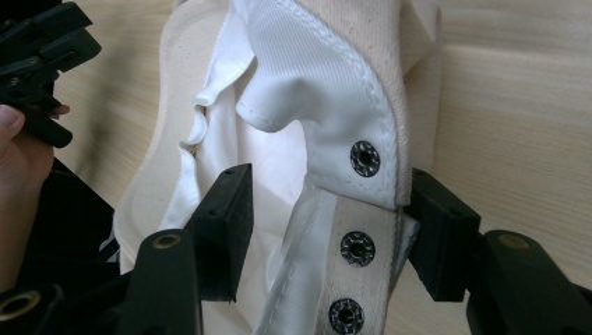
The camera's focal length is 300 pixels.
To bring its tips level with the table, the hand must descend 6.9 cm.
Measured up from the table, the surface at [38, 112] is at 6.6 cm.
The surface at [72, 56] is 6.1 cm above the table.
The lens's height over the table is 16.6 cm.
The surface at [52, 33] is 6.2 cm above the table.
